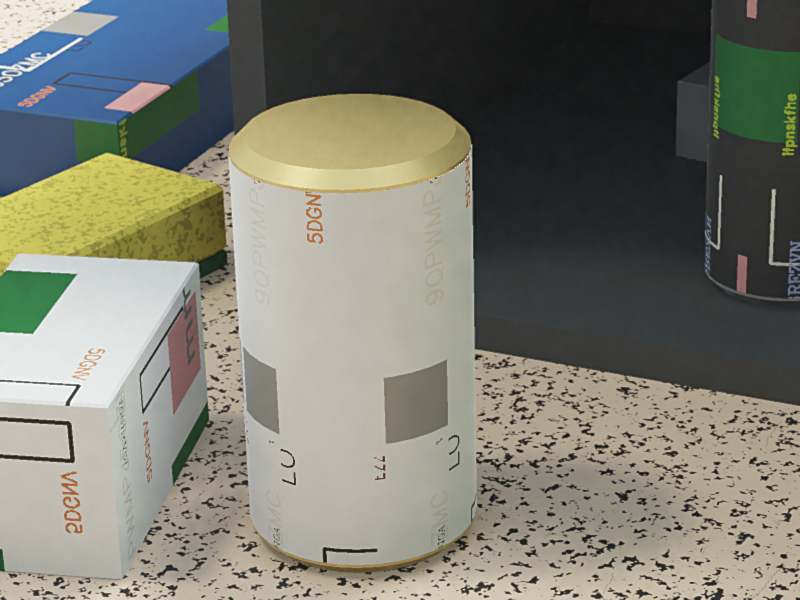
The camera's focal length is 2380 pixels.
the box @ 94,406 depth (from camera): 64.8 cm
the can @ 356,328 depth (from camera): 63.5 cm
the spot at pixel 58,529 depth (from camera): 66.6 cm
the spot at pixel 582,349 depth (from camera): 78.2 cm
